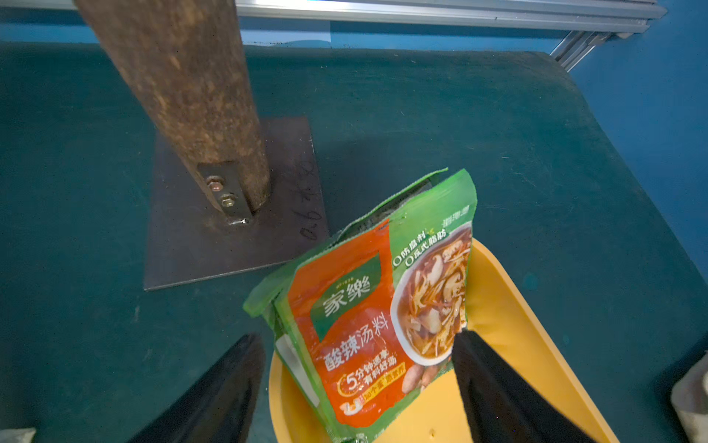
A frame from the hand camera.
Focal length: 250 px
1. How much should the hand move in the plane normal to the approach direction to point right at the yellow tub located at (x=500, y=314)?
right: 10.7 centimetres and down: 6.0 centimetres
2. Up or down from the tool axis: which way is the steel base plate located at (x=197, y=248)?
down
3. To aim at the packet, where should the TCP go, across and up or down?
right: 2.3 centimetres and up: 0.2 centimetres
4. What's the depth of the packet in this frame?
13.2 centimetres
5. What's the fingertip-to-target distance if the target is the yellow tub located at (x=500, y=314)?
14.1 centimetres
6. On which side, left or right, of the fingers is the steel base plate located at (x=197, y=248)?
left
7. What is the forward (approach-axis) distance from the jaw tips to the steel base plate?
10.6 centimetres
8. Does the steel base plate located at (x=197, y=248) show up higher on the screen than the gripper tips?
yes
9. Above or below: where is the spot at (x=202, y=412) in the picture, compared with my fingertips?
below
